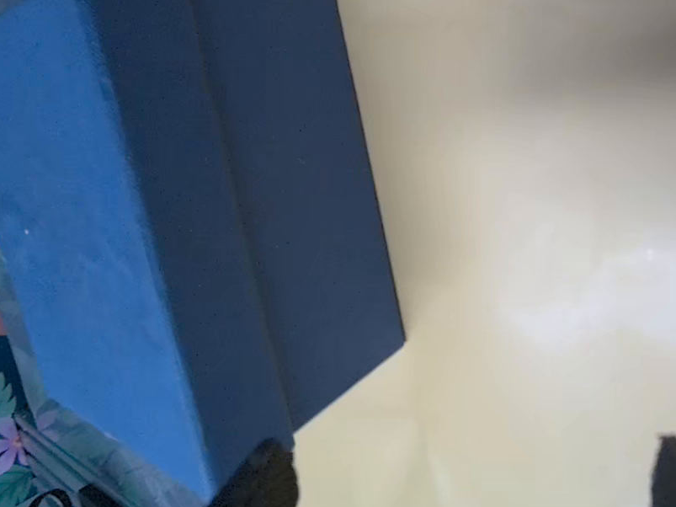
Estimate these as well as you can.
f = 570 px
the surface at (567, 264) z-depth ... 0.148m.
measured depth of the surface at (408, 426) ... 0.226m.
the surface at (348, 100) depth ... 0.184m.
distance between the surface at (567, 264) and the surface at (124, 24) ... 0.126m.
